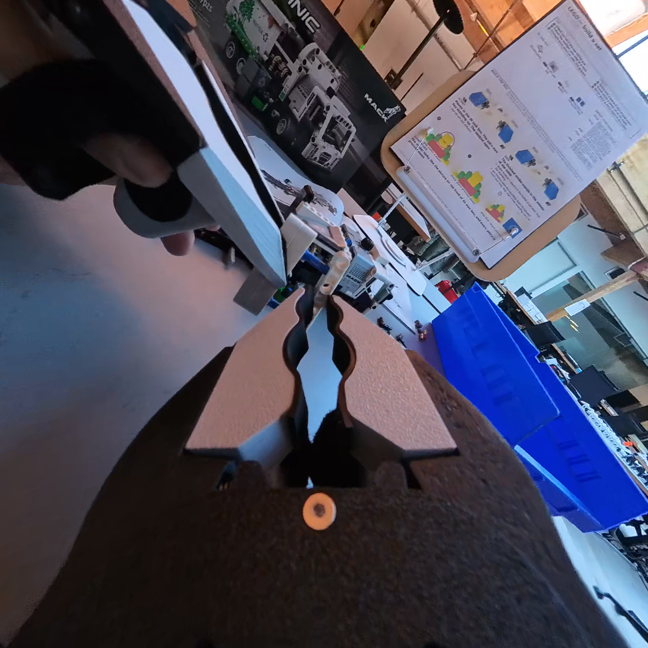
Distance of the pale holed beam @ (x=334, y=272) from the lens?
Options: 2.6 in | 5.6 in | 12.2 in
5.6 in
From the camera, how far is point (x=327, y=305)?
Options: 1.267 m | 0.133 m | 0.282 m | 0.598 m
0.133 m
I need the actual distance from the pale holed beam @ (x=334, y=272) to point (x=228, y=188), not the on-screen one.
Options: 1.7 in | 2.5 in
2.5 in
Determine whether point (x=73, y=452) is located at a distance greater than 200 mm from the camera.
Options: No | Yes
No
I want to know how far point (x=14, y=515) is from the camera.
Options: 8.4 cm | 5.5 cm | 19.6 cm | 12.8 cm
8.4 cm
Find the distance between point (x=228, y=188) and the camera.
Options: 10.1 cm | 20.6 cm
10.1 cm
